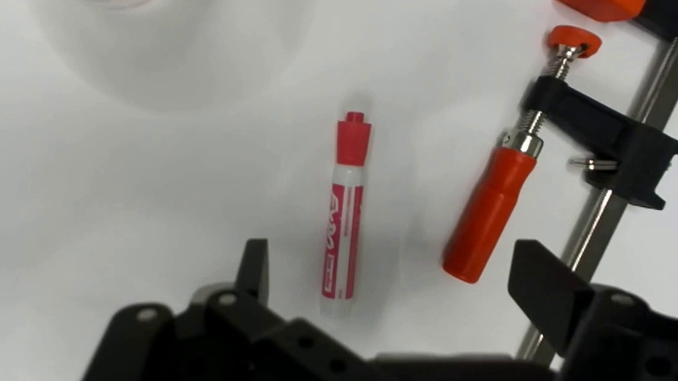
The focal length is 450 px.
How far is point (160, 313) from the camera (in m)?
0.109
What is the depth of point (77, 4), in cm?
21.9
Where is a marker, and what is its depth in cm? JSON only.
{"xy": [353, 133], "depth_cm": 24.3}
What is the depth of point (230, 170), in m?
0.246
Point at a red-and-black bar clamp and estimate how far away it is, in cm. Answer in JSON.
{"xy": [634, 150], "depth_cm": 26.7}
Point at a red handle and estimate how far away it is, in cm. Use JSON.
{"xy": [495, 198], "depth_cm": 26.0}
